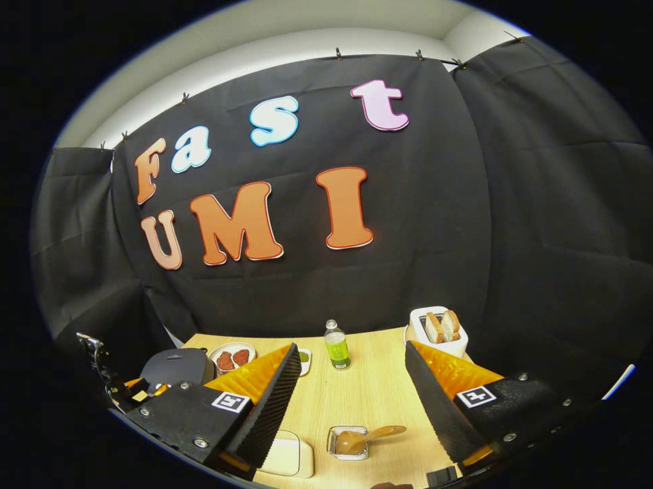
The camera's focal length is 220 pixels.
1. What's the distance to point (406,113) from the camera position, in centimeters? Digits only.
63.4
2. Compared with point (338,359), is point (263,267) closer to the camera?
Nope.
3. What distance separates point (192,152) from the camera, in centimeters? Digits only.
73.9
